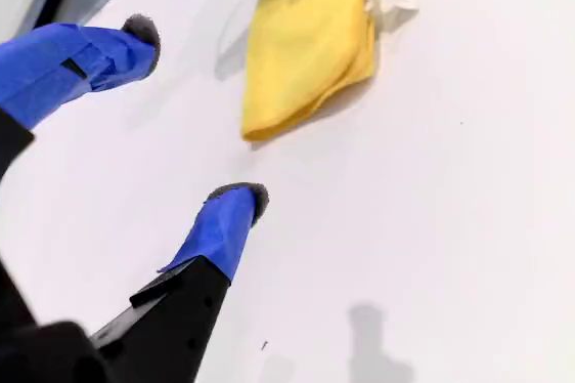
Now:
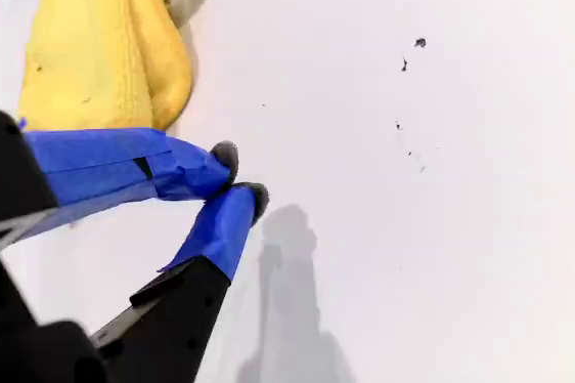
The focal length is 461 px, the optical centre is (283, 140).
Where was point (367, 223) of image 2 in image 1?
[556, 257]
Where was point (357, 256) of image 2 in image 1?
[542, 281]
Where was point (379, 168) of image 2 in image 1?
[574, 216]
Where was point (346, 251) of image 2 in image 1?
[532, 274]
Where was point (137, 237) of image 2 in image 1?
[329, 213]
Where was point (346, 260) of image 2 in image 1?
[530, 281]
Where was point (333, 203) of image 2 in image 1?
[525, 233]
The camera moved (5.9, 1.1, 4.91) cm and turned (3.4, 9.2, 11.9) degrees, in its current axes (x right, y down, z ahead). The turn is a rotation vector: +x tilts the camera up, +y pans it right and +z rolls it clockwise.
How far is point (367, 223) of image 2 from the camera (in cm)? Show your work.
Match in image 1: (556, 257)
Lens distortion: small
With the camera's turn undone = (556, 257) rotated by (-3.4, -9.2, -11.9) degrees = (486, 228)
Parallax in x = 486 − 367 = 119 px
Pixels from centre = 486 − 283 = 203 px
Depth = (focal length × move right − pixels from centre × move ahead) / parallax = (461 × 5.9 − 203 × 4.91) / 119 = (2719.9 − 996.73) / 119 = 1723.17 / 119 = 14.5 cm
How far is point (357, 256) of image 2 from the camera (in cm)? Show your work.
Match in image 1: (542, 281)
Lens distortion: small
With the camera's turn undone = (542, 281) rotated by (-3.4, -9.2, -11.9) degrees = (480, 253)
Parallax in x = 480 − 357 = 123 px
Pixels from centre = 480 − 283 = 197 px
Depth = (focal length × move right − pixels from centre × move ahead) / parallax = (461 × 5.9 − 197 × 4.91) / 123 = (2719.9 − 967.27) / 123 = 1752.63 / 123 = 14.2 cm
